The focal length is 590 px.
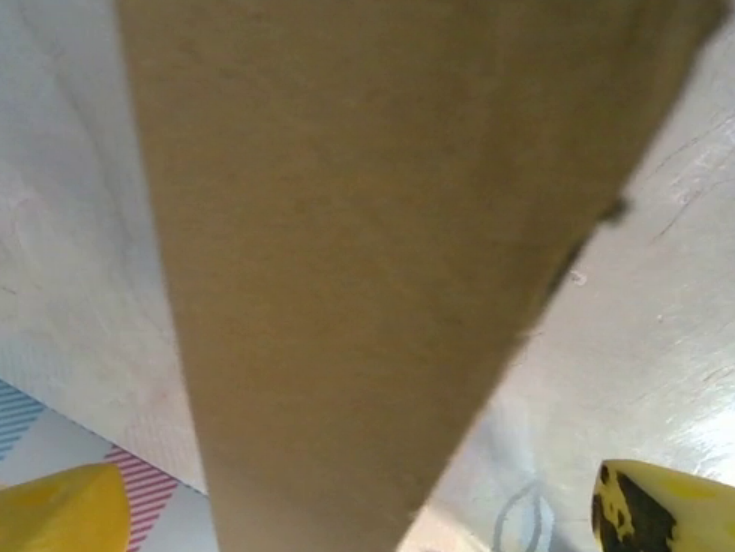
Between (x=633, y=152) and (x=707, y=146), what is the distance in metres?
0.020

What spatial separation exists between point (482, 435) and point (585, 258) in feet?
0.491

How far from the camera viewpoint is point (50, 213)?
1.091 feet

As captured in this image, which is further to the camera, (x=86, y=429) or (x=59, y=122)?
(x=86, y=429)

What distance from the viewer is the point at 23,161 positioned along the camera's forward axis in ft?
1.003

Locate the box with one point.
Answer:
(371, 209)

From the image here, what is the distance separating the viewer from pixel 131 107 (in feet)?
0.814

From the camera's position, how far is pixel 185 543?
637 millimetres

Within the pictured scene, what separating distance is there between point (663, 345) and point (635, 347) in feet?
0.034

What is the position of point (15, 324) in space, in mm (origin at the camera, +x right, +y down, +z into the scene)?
(-291, 40, 476)

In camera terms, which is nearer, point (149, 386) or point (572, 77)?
point (572, 77)

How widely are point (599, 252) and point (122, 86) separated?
0.660 ft

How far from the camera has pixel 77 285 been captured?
0.384m

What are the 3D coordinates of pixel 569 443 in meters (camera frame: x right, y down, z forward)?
(0.104, 0.087, 0.308)

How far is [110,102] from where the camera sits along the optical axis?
25.0 centimetres

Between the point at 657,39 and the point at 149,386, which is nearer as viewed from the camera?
the point at 657,39

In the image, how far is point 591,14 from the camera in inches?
6.13

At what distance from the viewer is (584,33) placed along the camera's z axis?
159 mm
